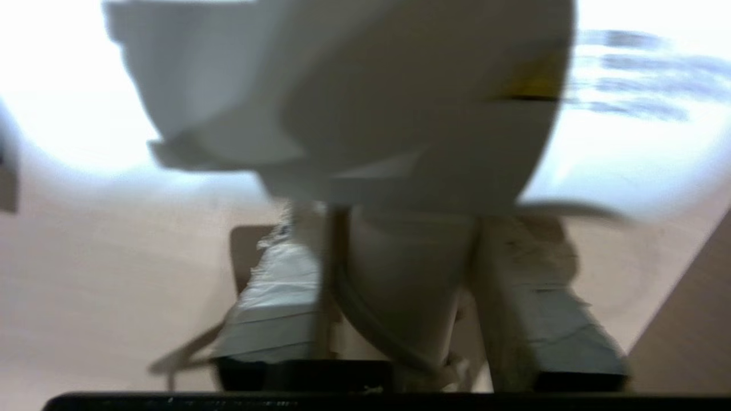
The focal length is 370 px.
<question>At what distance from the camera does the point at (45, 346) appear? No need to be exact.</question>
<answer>Approximately 13 centimetres.</answer>
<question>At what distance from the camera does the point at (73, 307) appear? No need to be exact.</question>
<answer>Approximately 12 centimetres.</answer>
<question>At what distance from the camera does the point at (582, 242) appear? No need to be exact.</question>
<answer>Approximately 13 centimetres.</answer>
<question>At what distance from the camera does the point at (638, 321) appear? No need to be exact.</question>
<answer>Approximately 14 centimetres.</answer>
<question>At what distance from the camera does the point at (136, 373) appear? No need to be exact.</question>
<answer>Approximately 14 centimetres.</answer>
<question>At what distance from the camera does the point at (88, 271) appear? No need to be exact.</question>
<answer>Approximately 12 centimetres.</answer>
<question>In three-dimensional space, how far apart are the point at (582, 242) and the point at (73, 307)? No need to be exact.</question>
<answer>Approximately 18 centimetres.</answer>
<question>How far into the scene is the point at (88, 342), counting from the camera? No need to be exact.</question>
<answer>Approximately 13 centimetres.</answer>
